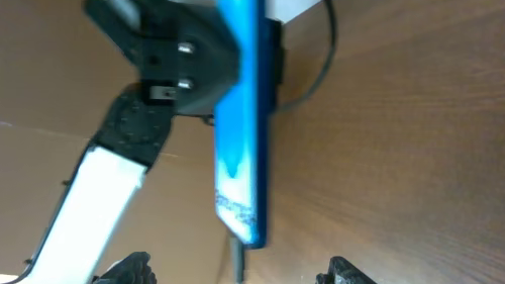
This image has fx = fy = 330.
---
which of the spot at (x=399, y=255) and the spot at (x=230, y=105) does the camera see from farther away The spot at (x=399, y=255).
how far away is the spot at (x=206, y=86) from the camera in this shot 16.8 cm.
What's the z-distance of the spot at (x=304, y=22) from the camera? 77.6 cm.
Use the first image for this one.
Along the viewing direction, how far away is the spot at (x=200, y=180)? 100.4 cm.
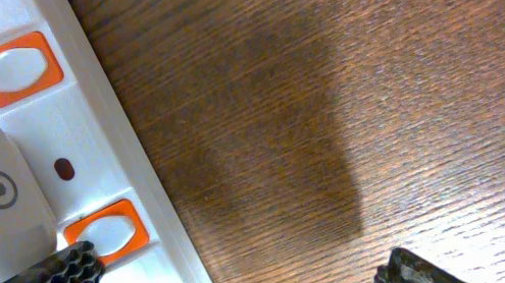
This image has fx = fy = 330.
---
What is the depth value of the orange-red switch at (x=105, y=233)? 9.7 cm.
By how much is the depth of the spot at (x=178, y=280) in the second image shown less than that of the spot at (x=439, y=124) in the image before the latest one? 27.7 cm.
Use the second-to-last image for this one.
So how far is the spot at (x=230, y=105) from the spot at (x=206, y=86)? 2.0 cm.
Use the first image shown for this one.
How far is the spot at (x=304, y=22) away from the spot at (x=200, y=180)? 53.7 cm.
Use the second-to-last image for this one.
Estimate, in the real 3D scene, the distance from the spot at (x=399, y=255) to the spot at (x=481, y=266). 9.7 cm.
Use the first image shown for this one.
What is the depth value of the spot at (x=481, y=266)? 30.6 cm.
